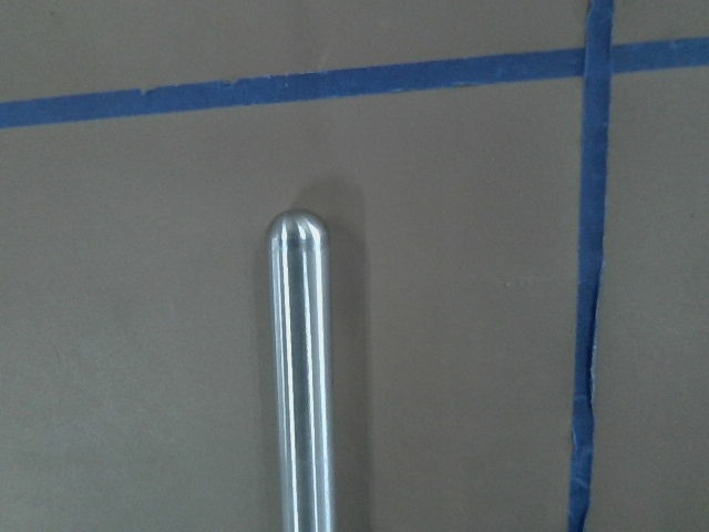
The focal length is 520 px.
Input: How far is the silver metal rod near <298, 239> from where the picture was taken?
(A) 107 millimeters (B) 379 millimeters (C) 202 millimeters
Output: C
